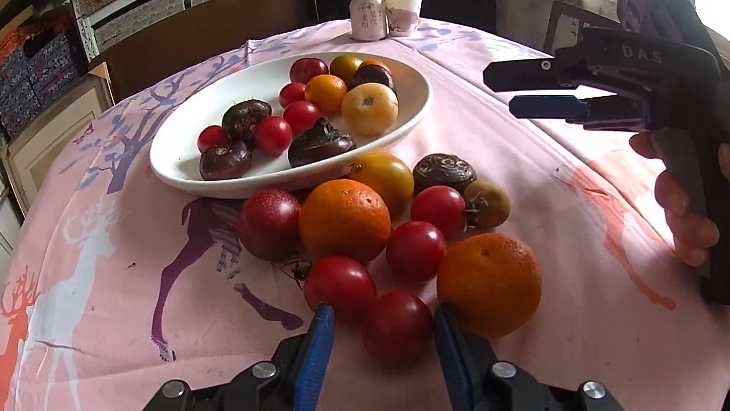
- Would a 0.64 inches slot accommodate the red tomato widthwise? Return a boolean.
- False
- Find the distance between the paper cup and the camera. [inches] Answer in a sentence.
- The camera sees the paper cup at a depth of 17.7 inches.
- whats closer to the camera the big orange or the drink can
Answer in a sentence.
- Looking at the big orange and the drink can, what sits nearer the lens is the big orange.
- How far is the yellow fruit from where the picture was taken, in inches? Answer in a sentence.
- The camera is separated from the yellow fruit by 8.5 inches.
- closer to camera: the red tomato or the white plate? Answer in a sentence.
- Comparing how far the red tomato and the white plate are from the camera, the nearer is the red tomato.
